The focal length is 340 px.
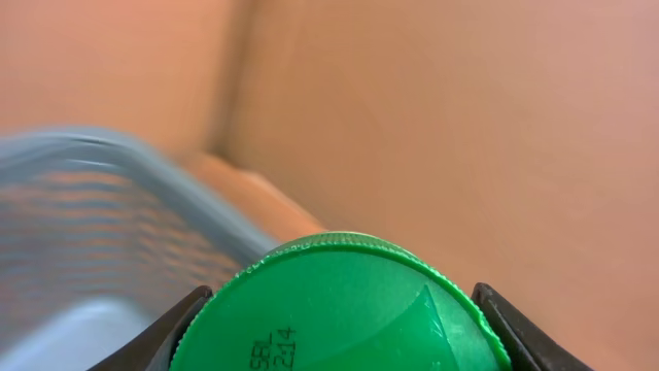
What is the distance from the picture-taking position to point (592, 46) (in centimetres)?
39.1

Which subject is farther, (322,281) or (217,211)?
(217,211)

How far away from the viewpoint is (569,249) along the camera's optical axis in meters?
0.525

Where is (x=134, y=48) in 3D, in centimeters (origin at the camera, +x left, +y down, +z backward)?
(30.1, -21.2, -50.8)

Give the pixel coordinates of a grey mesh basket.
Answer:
(93, 206)

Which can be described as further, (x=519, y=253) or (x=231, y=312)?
(x=519, y=253)

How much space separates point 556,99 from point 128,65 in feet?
2.037

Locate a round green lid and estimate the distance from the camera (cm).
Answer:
[350,299], 6.1 cm

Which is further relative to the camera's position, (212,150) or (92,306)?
(212,150)

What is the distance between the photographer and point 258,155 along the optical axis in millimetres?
715

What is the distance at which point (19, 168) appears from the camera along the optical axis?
297mm

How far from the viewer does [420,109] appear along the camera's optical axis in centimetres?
51.9

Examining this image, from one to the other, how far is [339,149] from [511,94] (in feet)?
0.955

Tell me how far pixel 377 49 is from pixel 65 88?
1.469 feet

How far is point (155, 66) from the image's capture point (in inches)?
21.94

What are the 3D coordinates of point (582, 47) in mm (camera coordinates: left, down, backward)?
(-301, -166, -396)

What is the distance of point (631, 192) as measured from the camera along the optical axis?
449mm

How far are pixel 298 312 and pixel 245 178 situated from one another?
69.7 centimetres

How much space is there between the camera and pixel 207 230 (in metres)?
0.292
